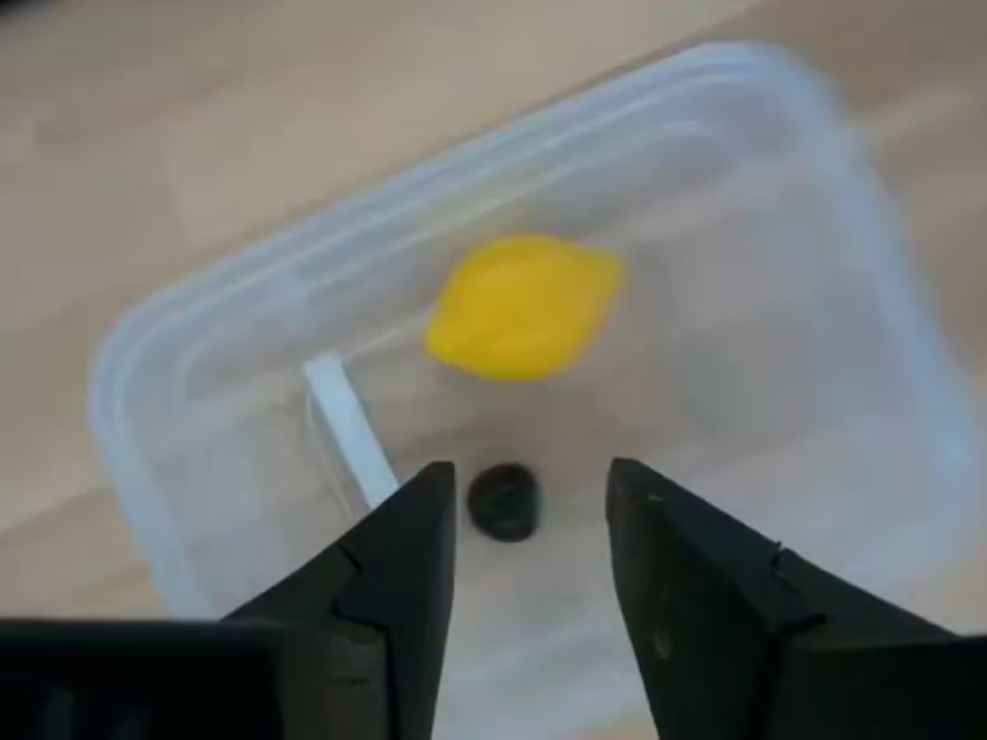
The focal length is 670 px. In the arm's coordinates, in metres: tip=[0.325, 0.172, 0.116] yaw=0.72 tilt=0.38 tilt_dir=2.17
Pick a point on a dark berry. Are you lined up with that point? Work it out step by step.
Dark berry: pixel (504, 502)
Spot straight below the gripper: (469, 441)
Gap right in the picture ~ 0.011 m
Gap up in the picture ~ -0.019 m
Picture right, in the arm's axes = (cos(yaw), sin(yaw)) = (cos(0.72), sin(0.72)) = (0.752, 0.659)
Picture up, in the arm's axes = (-sin(yaw), cos(yaw)) = (-0.659, 0.752)
Move = gap right * picture right + gap up * picture up = 0.011 * (0.752, 0.659) + (-0.019) * (-0.659, 0.752) = (0.021, -0.007) m
New position = tip + move = (0.325, 0.172) + (0.021, -0.007) = (0.346, 0.165) m
Distance to move = sqrt(0.021**2 + (-0.007)**2) = 0.022 m
Lined up (within 0.02 m)? 0.022 >= 0.02, so no
